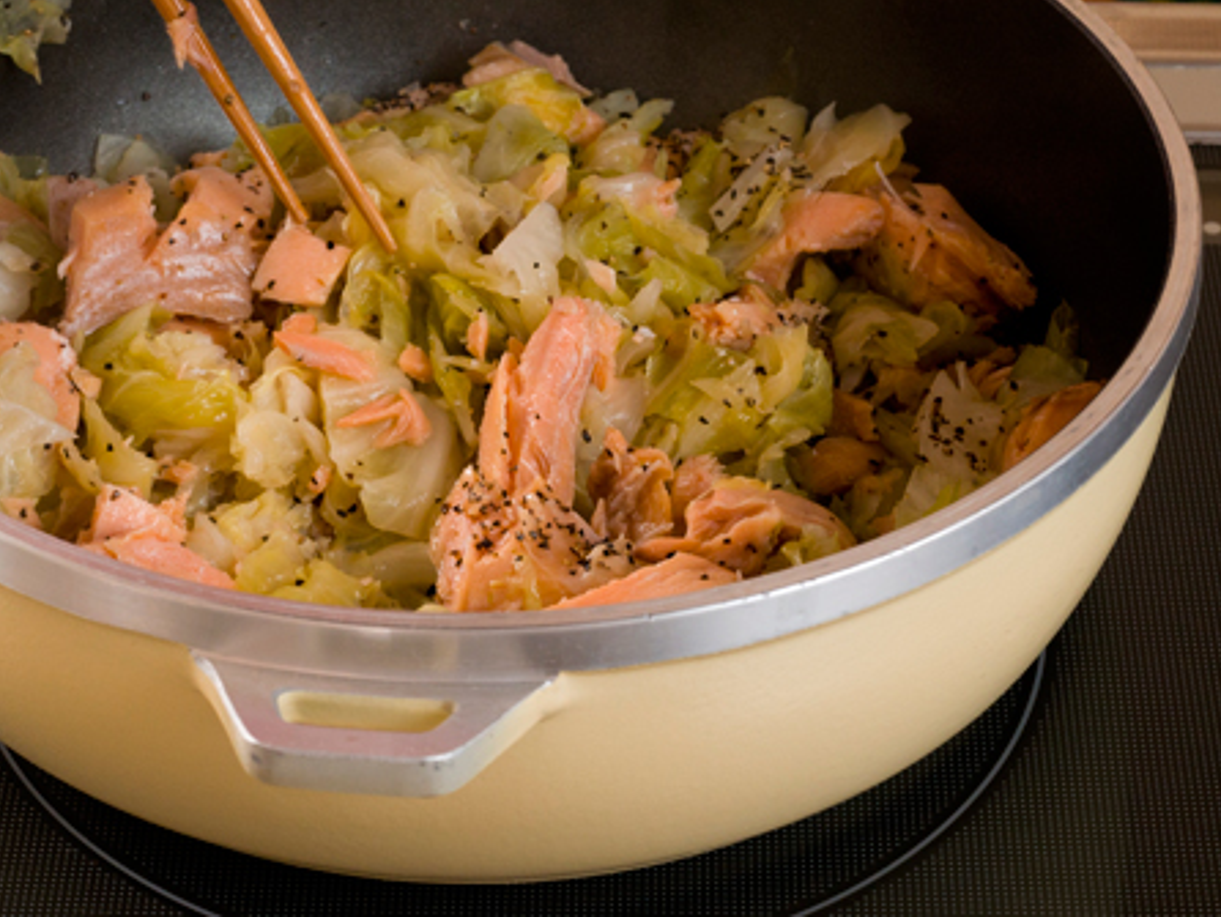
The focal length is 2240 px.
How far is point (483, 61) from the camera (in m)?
0.546
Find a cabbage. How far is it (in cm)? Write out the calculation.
Location: (395, 466)
Edge pixels: (332, 327), (428, 535)
Size in pixels = √((428 - 332)² + (535 - 327)²) = 229 px
True size ≈ 4.7 cm
Distance = focal length · true size / size in pixels = 2240 · 4.7 / 229 = 46.0 cm
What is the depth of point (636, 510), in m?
0.450
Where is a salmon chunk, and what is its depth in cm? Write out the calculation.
Location: (529, 477)
Edge pixels: (499, 609), (576, 299)
Size in pixels = √((576 - 499)² + (609 - 299)²) = 319 px
True size ≈ 6.2 cm
Distance = focal length · true size / size in pixels = 2240 · 6.2 / 319 = 43.5 cm
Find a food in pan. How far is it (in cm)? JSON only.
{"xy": [469, 349], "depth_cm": 47.2}
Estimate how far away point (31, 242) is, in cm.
49.7
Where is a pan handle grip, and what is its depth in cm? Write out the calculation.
Location: (365, 726)
Edge pixels: (220, 718), (543, 715)
Size in pixels = √((543 - 220)² + (718 - 715)²) = 323 px
True size ≈ 4.9 cm
Distance = focal length · true size / size in pixels = 2240 · 4.9 / 323 = 34.0 cm
